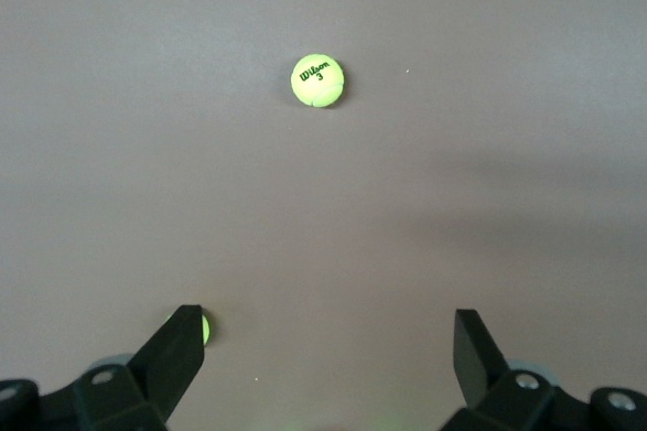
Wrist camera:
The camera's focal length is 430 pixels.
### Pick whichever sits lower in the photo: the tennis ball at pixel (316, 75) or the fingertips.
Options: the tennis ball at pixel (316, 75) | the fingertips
the fingertips

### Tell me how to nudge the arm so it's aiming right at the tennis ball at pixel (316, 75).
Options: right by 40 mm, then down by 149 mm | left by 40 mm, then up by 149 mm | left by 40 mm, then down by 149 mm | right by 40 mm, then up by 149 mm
left by 40 mm, then up by 149 mm

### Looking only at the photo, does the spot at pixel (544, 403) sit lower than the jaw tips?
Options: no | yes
yes

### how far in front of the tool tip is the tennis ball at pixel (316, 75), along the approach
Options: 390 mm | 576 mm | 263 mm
390 mm

